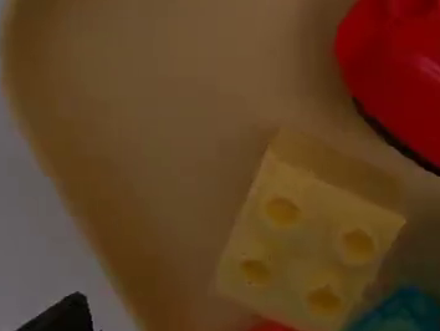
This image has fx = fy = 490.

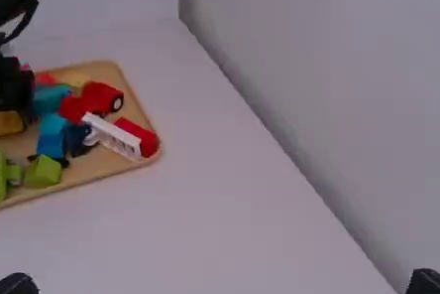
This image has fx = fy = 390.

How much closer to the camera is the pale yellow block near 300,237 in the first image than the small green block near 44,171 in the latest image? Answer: 37.7 cm
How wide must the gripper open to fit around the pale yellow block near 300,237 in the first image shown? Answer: about 3.4 cm
